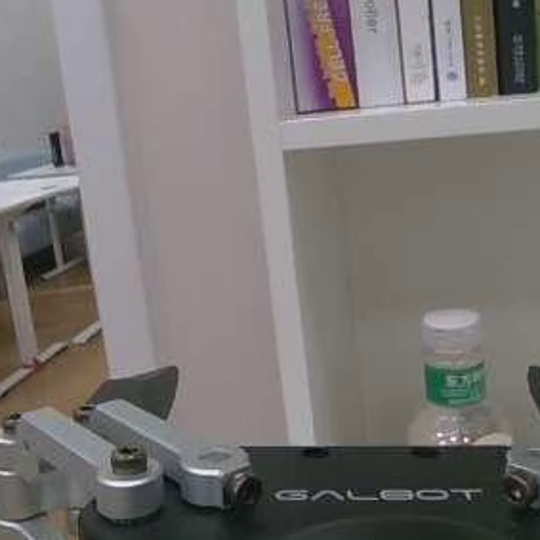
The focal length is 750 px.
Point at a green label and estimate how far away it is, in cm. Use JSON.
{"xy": [455, 388], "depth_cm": 49.1}
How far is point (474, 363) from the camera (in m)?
0.49
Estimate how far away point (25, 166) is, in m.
4.55
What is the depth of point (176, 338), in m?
0.77
